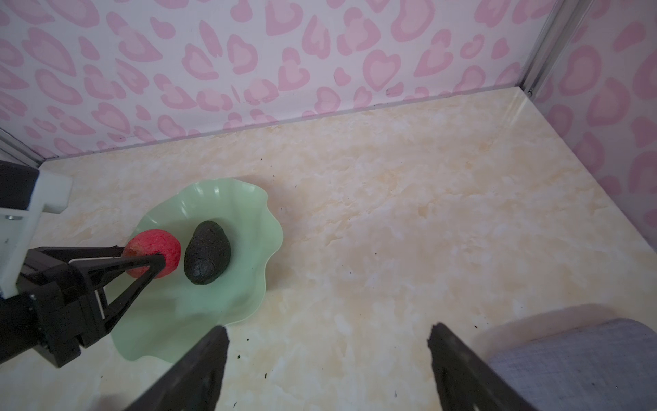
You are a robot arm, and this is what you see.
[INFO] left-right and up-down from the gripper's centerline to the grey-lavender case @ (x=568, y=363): 0.213 metres to the right; 0.117 metres down.
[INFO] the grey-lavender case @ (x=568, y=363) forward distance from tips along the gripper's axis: 0.057 metres.
